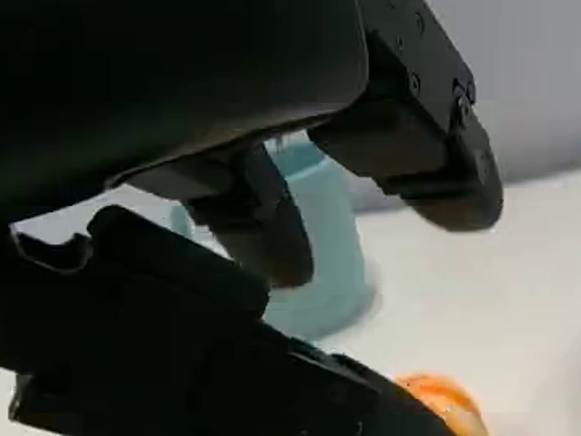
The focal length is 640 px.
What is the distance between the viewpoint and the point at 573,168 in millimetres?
472

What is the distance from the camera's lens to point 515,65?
458 millimetres

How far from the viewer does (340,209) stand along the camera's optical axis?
0.341 meters

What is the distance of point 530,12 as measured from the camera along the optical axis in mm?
442

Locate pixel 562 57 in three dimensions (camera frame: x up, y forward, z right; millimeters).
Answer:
(120, 452, 199)

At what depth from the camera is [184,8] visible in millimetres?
68

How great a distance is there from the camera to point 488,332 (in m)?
0.309

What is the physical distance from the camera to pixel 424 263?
39.7cm

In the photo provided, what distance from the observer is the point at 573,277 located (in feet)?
1.083

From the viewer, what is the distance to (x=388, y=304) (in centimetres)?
36.3
